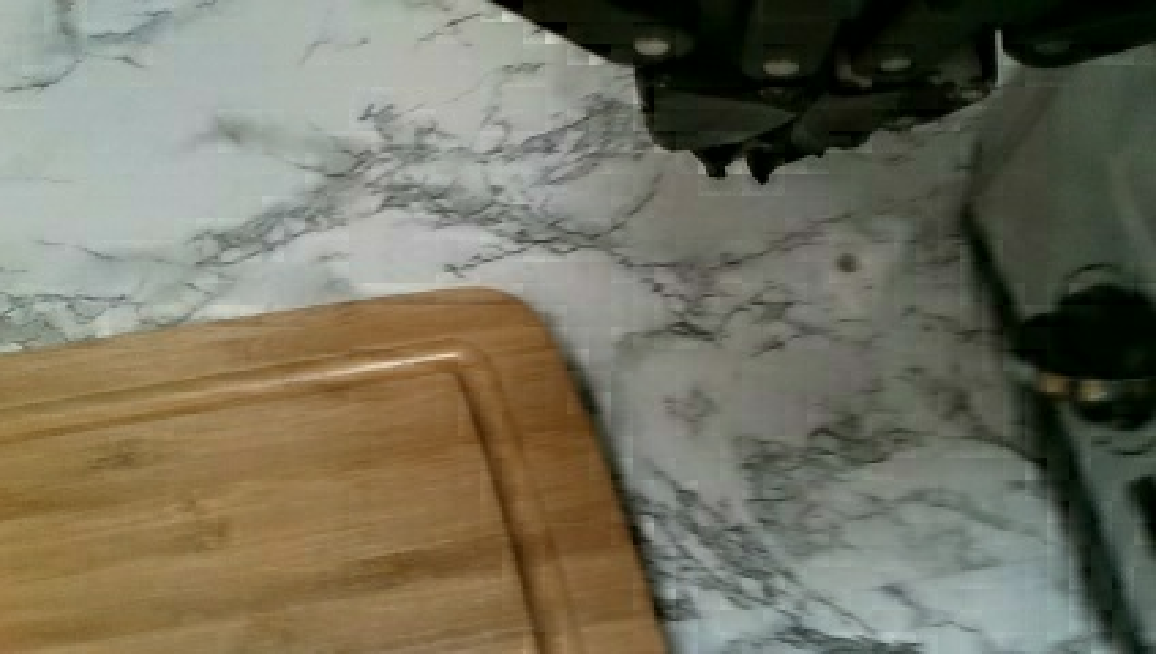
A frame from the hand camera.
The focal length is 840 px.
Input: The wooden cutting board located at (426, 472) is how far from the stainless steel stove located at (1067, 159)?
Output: 0.151 m
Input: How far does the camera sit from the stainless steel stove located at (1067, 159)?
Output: 0.169 m
